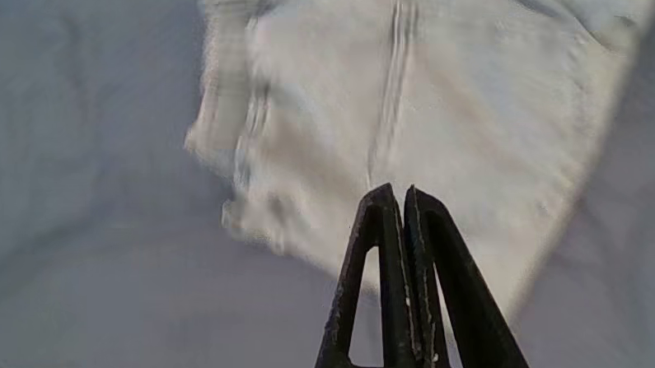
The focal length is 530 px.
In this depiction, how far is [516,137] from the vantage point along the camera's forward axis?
1.148 feet

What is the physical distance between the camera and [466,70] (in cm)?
34.3

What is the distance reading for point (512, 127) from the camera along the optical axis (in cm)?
34.9

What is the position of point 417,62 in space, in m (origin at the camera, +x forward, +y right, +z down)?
(0.342, 0.058, -0.078)

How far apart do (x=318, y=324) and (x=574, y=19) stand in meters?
0.291

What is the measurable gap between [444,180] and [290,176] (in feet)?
0.371

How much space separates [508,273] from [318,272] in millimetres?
149

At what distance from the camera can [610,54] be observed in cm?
34.0

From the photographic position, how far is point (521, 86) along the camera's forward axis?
1.142 feet

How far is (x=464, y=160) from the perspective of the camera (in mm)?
352

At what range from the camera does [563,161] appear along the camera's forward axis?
35.2 cm

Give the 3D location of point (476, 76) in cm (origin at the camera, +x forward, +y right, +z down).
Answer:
(34.4, 9.7, -7.0)

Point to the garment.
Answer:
[432, 101]

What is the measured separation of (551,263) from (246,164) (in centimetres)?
23.6

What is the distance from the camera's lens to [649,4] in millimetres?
331
